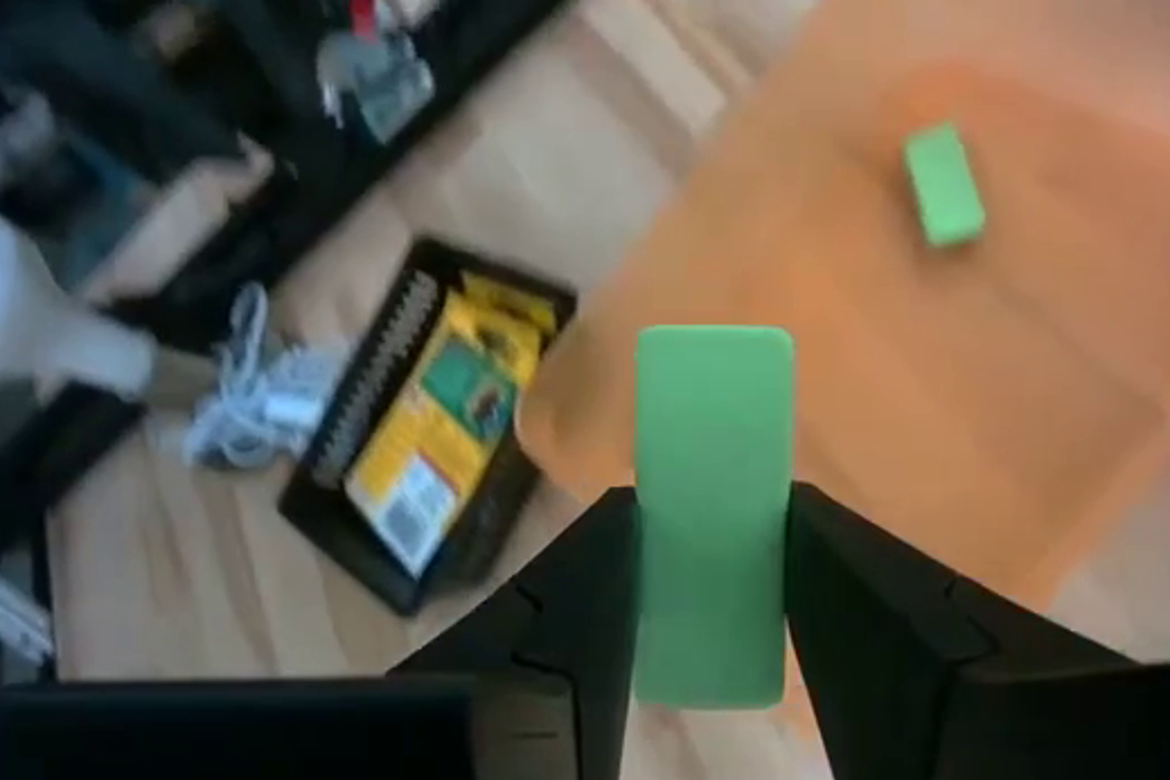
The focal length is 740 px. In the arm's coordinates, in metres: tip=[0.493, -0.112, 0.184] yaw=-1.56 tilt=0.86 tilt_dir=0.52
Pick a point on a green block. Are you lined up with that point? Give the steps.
Green block: at (711, 488)
Going straight down, the gripper lands at: (722, 529)
Error right in the image ≈ 0.002 m
Error up in the image ≈ 0.004 m
Image right, in the arm's axes = (cos(yaw), sin(yaw)) = (cos(-1.56), sin(-1.56)) = (0.011, -1.000)
Image up, in the arm's axes = (-sin(yaw), cos(yaw)) = (1.000, 0.011)
Move = error right × image right + error up × image up = 0.002 × (0.011, -1.000) + 0.004 × (1.000, 0.011) = (0.004, -0.002) m
Goal = tip + move = (0.493, -0.112) + (0.004, -0.002) = (0.497, -0.114) m
Length of the move = √(0.004² + (-0.002)²) = 0.004 m
Lined up (within 0.02 m)? 0.004 < 0.02, so yes
